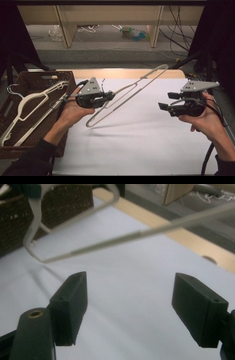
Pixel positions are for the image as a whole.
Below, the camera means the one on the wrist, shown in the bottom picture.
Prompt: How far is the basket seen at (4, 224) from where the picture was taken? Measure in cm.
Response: about 36.9 cm

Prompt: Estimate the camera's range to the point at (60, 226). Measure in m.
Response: about 0.477 m

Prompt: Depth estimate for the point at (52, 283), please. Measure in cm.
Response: about 35.7 cm

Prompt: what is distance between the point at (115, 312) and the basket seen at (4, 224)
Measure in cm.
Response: about 32.8 cm

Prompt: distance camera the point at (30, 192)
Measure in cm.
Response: about 18.6 cm

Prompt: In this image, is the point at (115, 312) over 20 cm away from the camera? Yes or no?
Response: yes

